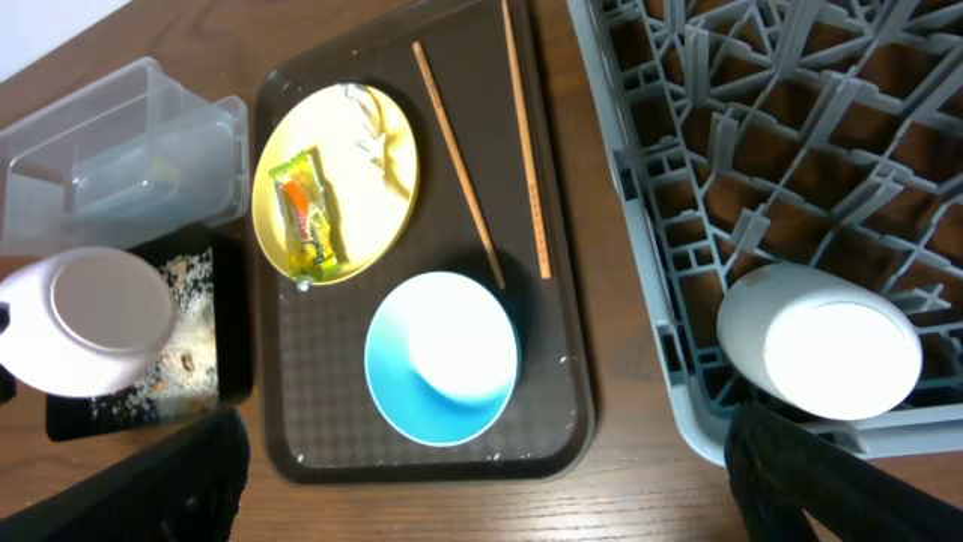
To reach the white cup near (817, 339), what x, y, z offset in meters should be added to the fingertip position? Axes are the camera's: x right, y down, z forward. (0.144, -0.005, 0.110)
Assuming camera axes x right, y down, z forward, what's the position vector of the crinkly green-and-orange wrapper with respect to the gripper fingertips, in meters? (-0.147, -0.040, 0.340)
